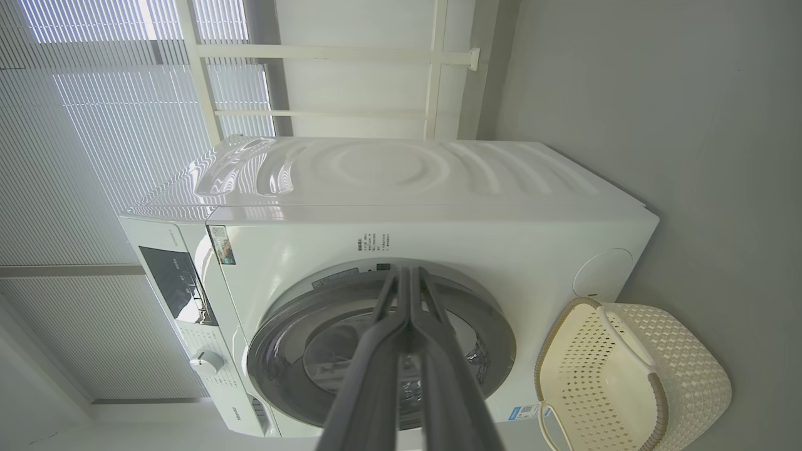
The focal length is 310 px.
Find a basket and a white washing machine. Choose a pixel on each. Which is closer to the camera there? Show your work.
Basket: at (633, 387), depth: about 56.8 cm
White washing machine: at (271, 235), depth: about 43.2 cm
Comparison: 43.2 < 56.8
Answer: white washing machine
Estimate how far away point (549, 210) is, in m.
0.487
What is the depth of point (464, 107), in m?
1.244
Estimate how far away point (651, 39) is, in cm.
51.3
